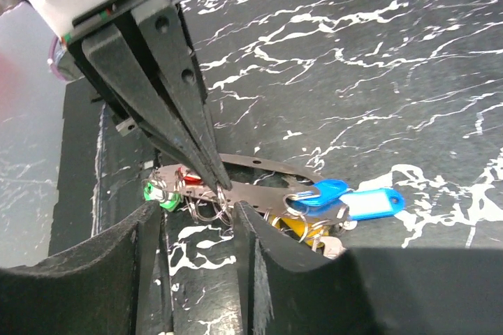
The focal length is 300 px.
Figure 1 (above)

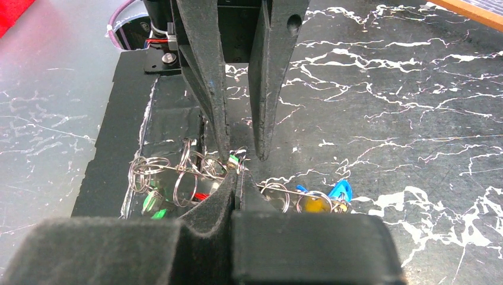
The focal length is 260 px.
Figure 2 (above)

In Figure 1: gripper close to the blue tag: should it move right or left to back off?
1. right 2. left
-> 2. left
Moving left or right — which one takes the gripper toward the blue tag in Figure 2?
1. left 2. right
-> 2. right
